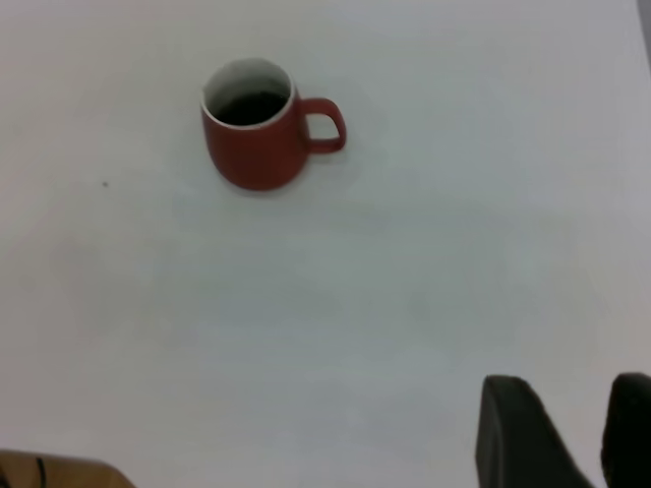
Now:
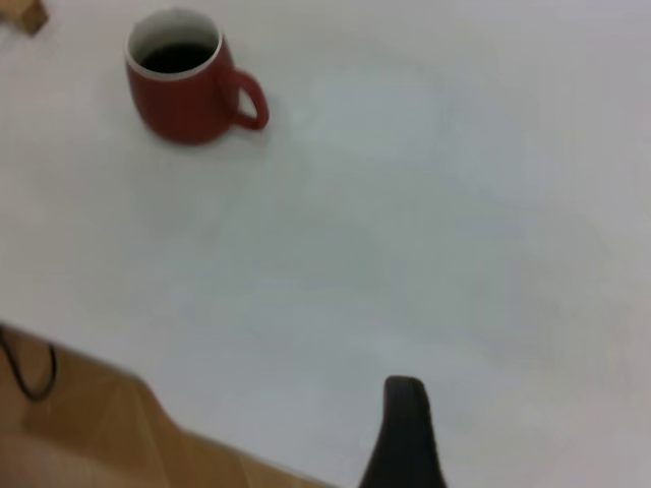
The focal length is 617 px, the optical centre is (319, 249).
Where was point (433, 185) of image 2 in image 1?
[356, 194]
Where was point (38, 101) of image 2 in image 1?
out of view
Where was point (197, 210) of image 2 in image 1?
[130, 275]
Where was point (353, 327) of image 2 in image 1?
[310, 352]
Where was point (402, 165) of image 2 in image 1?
[322, 182]
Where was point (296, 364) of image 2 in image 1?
[262, 403]
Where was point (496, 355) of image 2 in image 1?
[453, 343]
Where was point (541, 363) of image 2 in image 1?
[497, 340]
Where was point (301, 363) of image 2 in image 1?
[266, 401]
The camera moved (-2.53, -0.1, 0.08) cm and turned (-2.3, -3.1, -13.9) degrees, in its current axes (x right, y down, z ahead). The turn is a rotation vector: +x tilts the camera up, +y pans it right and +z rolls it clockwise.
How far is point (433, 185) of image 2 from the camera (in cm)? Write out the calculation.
Match in image 1: (356, 194)
Lens distortion: small
Corrected for the turn = (356, 194) rotated by (2.3, 3.1, 13.9) degrees = (405, 183)
Disparity in x = 405 - 433 = -28 px
Pixels from centre = 405 - 319 = 86 px
Depth = (focal length · move right - pixels from centre · move ahead) / disparity = (617 · (-2.53) - 86 · 0.08) / (-28) = (-1561.01 - 6.88) / (-28) = -1567.89 / (-28) = 56.0 cm
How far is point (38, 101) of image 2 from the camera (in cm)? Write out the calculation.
Match in image 1: out of view, so can't triangulate
Estimated depth ≈ 58.6 cm
